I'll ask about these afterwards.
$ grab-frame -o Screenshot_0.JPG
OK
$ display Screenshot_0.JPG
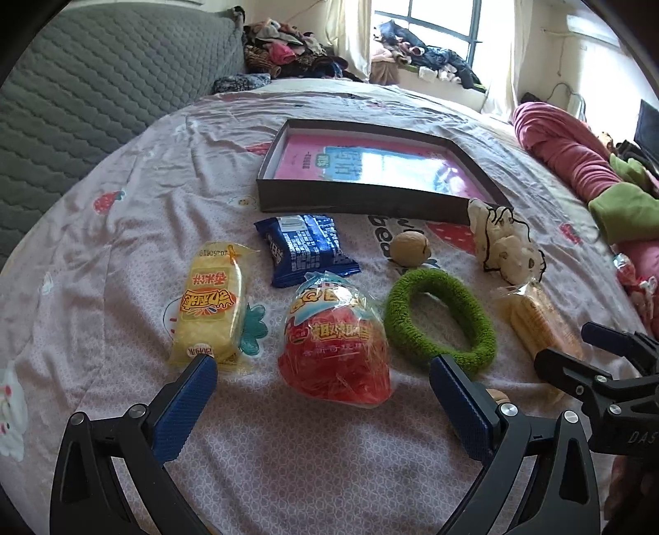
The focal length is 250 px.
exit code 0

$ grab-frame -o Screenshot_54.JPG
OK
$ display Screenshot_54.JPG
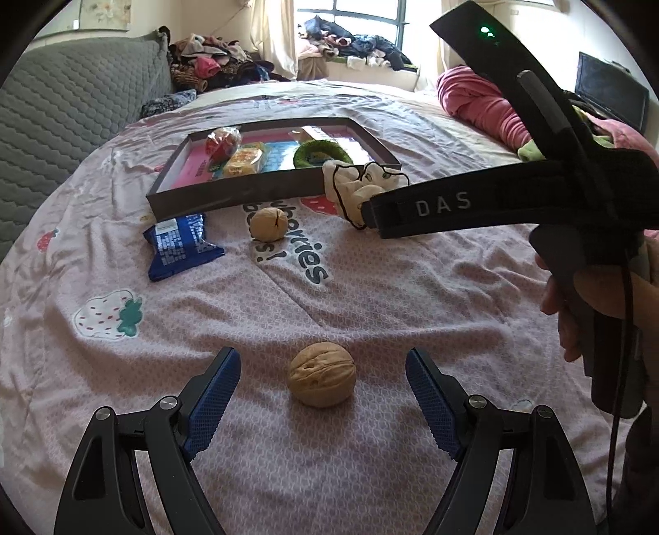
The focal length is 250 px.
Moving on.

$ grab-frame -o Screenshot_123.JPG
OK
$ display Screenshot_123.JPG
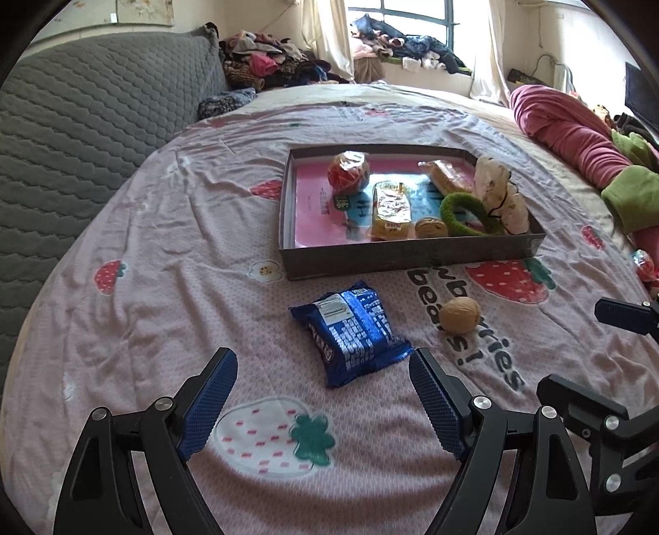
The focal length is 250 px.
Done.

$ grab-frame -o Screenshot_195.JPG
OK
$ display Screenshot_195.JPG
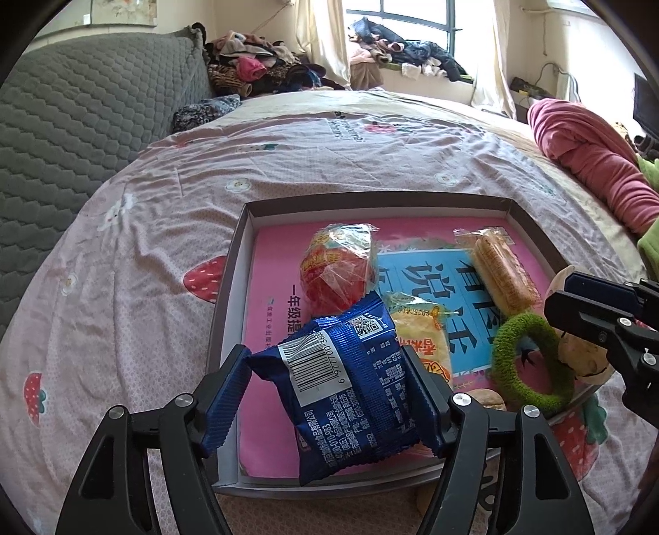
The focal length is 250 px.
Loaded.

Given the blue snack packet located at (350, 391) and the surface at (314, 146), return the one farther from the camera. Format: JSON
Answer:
{"estimate": "surface at (314, 146)"}
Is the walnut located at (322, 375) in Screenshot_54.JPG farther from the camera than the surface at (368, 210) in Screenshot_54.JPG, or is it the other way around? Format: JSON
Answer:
{"estimate": "surface at (368, 210) in Screenshot_54.JPG"}
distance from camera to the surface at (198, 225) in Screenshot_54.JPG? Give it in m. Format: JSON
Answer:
{"estimate_m": 0.210}
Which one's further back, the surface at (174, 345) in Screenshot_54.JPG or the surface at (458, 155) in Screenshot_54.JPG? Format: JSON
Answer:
{"estimate": "surface at (458, 155) in Screenshot_54.JPG"}
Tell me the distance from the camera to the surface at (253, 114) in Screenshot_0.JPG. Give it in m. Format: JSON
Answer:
{"estimate_m": 0.467}
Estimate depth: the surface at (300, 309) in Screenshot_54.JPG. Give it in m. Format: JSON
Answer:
{"estimate_m": 0.166}
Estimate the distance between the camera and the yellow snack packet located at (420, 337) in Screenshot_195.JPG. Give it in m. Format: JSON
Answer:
{"estimate_m": 0.136}
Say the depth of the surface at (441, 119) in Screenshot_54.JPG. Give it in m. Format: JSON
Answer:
{"estimate_m": 0.651}
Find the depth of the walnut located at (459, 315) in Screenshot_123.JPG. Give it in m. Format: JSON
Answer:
{"estimate_m": 0.170}
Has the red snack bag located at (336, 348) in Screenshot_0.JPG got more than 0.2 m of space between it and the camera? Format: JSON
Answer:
{"estimate": false}
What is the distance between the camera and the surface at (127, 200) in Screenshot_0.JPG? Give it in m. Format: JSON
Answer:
{"estimate_m": 0.248}
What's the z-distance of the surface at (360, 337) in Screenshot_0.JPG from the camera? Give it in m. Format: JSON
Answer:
{"estimate_m": 0.108}
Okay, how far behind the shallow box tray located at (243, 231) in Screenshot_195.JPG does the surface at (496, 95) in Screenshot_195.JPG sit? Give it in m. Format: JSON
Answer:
{"estimate_m": 1.358}
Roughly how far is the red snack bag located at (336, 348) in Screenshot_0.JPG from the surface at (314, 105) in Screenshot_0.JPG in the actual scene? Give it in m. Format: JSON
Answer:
{"estimate_m": 0.651}
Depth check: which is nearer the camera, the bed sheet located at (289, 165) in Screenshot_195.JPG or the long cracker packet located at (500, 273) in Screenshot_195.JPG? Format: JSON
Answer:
{"estimate": "long cracker packet"}
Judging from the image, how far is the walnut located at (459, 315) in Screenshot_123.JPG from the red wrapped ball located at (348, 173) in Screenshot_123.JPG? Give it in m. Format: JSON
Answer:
{"estimate_m": 0.190}
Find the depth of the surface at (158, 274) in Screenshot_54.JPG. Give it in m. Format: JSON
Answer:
{"estimate_m": 0.181}
